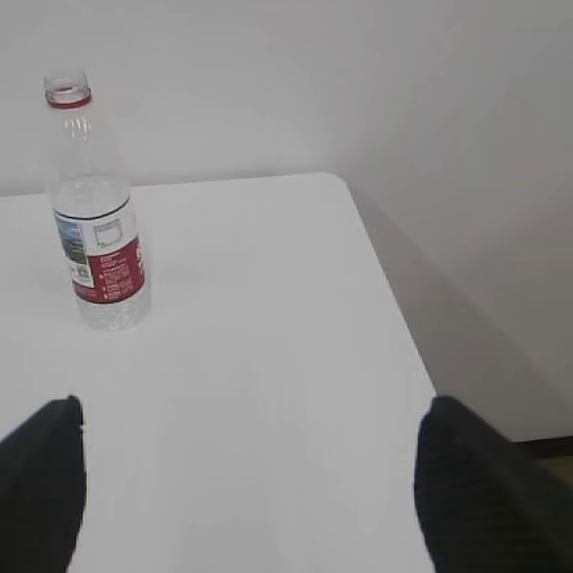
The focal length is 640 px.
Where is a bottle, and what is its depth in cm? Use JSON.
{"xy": [88, 184], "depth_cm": 47.5}
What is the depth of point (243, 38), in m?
0.66
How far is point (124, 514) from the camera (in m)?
0.44
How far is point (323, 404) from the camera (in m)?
0.51
